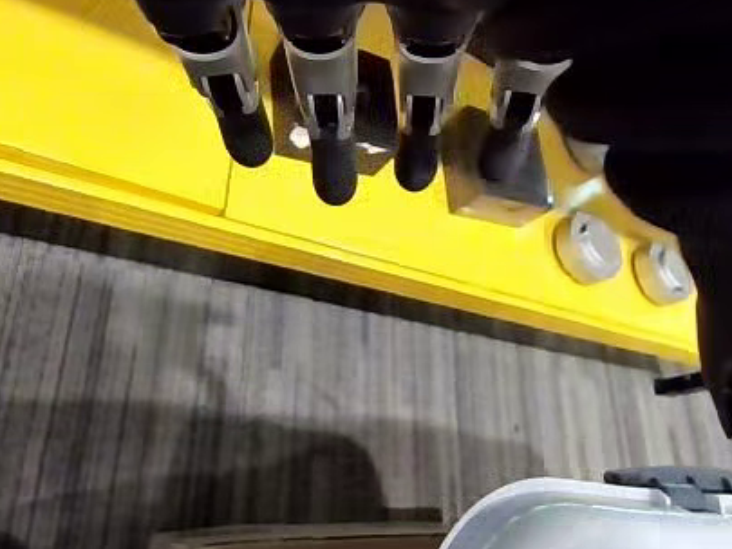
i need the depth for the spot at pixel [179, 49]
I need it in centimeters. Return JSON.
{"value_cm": 12.5}

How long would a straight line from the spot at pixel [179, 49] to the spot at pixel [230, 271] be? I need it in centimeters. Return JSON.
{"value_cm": 54.9}

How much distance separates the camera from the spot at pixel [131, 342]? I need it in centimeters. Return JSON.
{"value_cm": 59.5}

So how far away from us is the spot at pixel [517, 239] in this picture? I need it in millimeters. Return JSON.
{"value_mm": 584}

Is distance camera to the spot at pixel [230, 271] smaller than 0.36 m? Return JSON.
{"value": false}

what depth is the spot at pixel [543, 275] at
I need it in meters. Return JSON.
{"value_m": 0.590}

